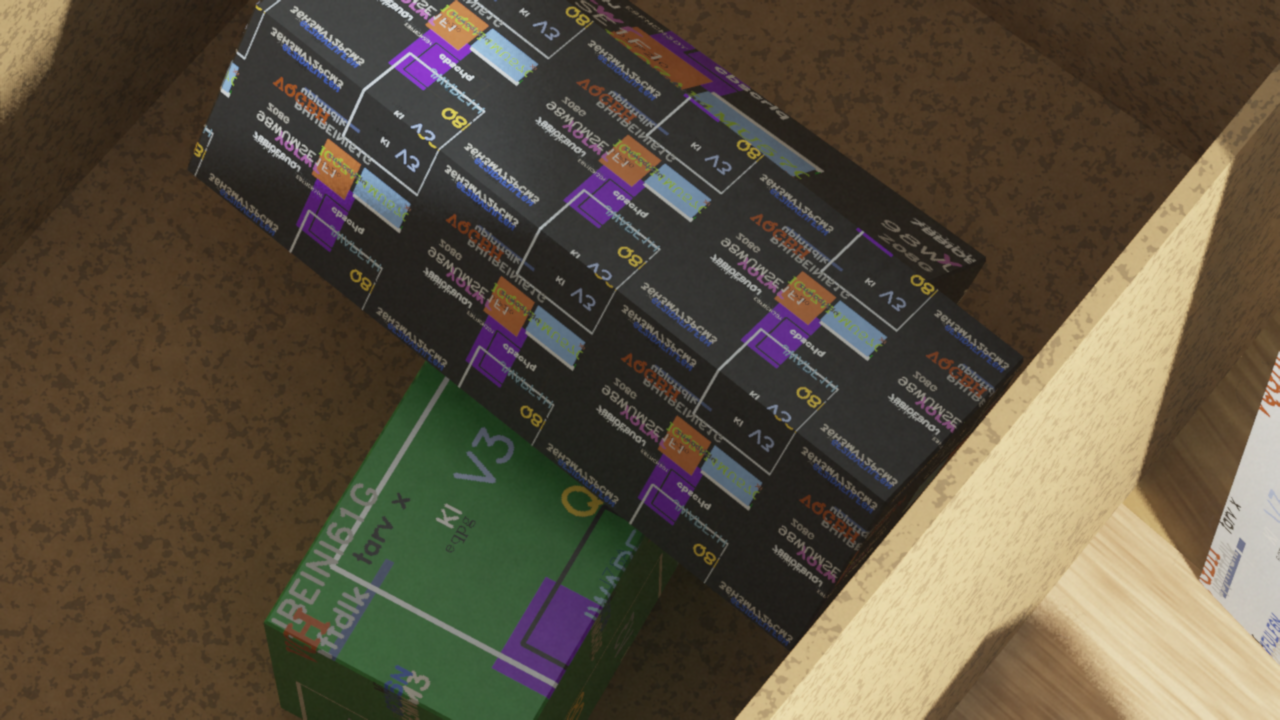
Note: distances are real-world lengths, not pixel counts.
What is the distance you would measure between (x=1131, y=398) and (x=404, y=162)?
0.199 meters

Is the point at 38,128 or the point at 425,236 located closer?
the point at 425,236

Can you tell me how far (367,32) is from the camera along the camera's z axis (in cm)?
119.7

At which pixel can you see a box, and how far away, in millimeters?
(609, 279), 1171 millimeters

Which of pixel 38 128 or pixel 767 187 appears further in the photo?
pixel 38 128

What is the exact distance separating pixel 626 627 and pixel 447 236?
140 millimetres

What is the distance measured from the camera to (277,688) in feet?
4.174

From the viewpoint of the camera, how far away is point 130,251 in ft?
4.400

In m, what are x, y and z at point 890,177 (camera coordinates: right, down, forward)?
(0.073, -0.053, 1.352)

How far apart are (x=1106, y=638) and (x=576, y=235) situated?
0.723 ft

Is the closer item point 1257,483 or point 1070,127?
point 1257,483

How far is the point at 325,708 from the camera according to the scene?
1.264m

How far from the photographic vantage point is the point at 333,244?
121.9 centimetres

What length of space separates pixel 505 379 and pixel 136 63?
0.606 feet

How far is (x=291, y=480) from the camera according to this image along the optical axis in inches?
51.76

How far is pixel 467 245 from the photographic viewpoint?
119.2cm

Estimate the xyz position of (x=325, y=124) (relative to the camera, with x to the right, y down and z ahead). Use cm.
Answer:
(-8.1, -6.0, 119.7)

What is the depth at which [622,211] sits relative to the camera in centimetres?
118.8
